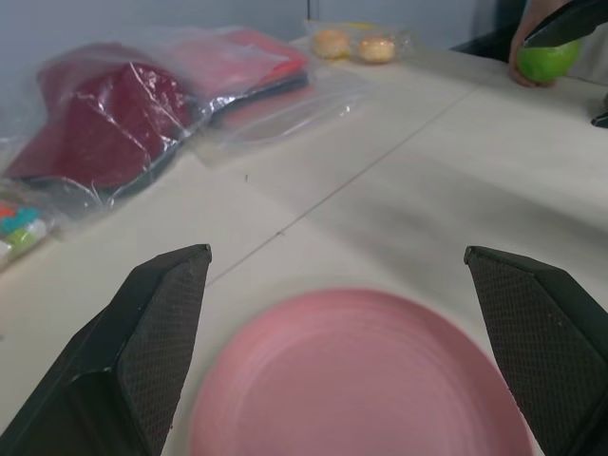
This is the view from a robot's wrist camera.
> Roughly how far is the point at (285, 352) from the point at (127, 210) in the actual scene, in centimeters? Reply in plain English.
Between the point at (285, 352) and the point at (127, 210), the distance is 24.4 cm.
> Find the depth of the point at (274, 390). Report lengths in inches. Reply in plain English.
The distance between the lens and the point at (274, 390) is 9.7 in.
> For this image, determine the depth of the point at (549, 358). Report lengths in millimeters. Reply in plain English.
The point at (549, 358) has a depth from the camera of 70 mm.
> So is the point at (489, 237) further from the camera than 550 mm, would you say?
No.
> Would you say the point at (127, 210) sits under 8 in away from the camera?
No.
